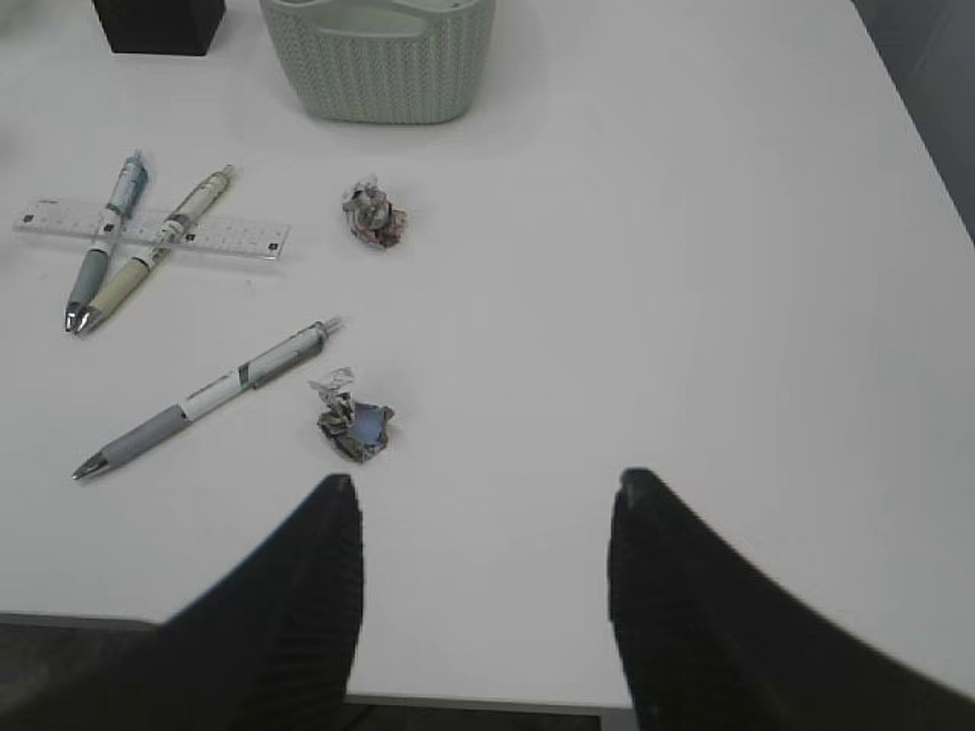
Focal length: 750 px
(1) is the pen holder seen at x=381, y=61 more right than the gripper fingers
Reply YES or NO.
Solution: NO.
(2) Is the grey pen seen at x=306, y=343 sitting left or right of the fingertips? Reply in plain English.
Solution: Relative to the gripper, the grey pen seen at x=306, y=343 is on the left.
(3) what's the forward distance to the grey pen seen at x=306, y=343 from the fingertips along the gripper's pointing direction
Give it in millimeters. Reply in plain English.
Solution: The along-axis distance from the fingertips to the grey pen seen at x=306, y=343 works out to 269 millimeters.
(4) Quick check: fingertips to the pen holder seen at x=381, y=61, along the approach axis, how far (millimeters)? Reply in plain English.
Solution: The pen holder seen at x=381, y=61 lies ahead of the gripper tips, along the gripper axis, by 407 millimeters.
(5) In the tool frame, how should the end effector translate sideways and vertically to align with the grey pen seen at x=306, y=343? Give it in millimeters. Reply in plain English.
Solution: Aligning the claw with the grey pen seen at x=306, y=343 in the gripper's frame takes 90 millimeters to the left and 97 millimeters down.
